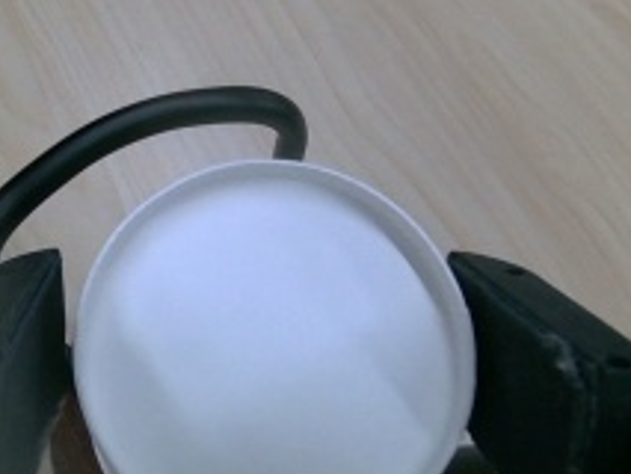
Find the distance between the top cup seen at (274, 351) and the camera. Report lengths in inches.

3.3 in

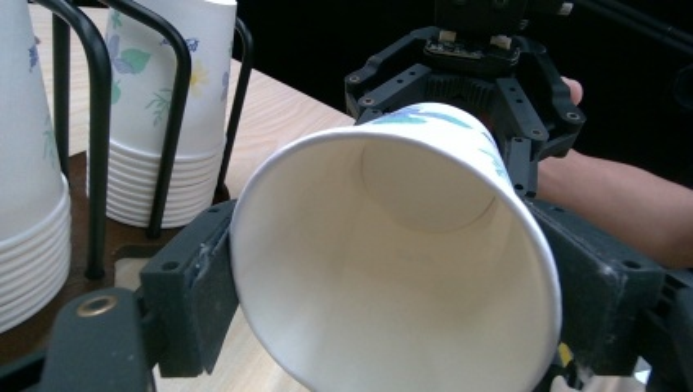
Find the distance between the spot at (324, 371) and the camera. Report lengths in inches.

3.3 in

